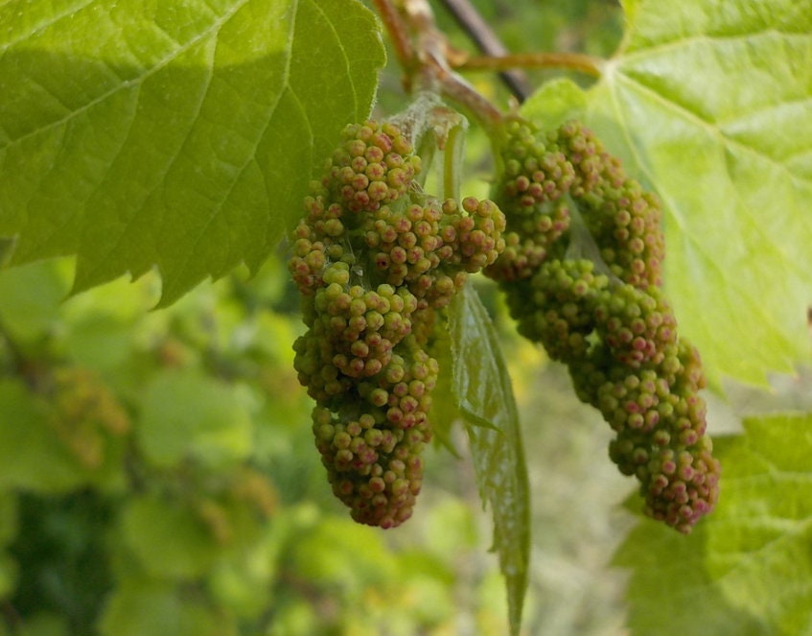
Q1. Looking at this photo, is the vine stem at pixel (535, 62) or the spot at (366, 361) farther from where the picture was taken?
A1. The vine stem at pixel (535, 62).

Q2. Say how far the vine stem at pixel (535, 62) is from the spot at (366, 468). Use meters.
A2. 0.070 m.

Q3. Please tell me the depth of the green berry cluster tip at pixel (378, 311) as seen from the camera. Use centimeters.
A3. 12.8 cm.

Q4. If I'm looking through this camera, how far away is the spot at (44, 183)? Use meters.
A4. 0.144 m.

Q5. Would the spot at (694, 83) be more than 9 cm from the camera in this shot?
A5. Yes.

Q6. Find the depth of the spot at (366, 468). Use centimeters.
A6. 13.0 cm.

